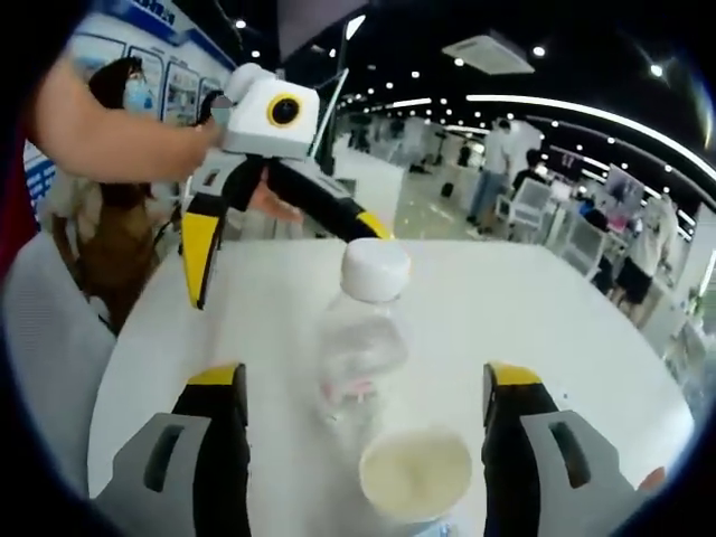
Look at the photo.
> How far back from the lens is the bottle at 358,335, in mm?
118mm
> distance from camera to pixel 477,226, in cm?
317cm
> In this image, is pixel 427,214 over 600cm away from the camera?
no
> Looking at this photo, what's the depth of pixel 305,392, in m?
0.21m
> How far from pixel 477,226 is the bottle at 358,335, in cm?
353cm
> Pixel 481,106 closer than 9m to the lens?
yes
